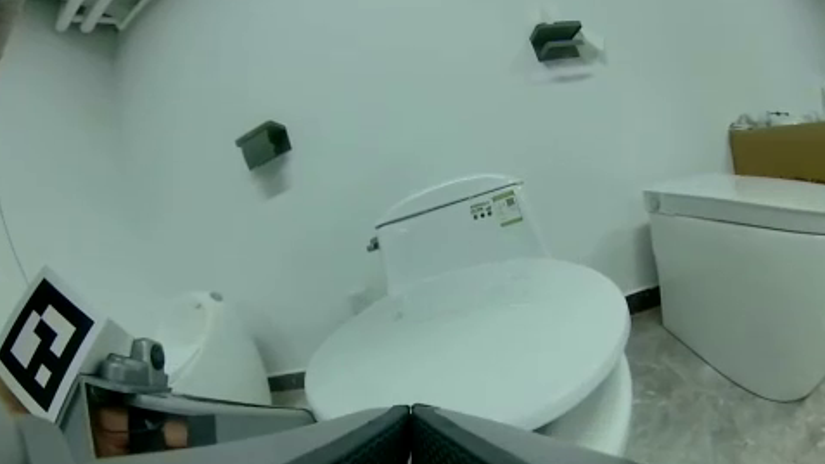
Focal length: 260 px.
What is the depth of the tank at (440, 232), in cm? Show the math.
Physical span: about 34.9 cm
Opposite edges: (378, 248), (524, 212)
Span in pixels = sqrt((524 - 378)^2 + (248 - 212)^2) = 150 px
Distance = focal length * physical span / span in pixels = 260 * 34.9 / 150 = 60.5 cm
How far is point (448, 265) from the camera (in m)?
0.602
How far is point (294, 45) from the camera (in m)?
0.814
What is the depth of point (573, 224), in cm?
84.7
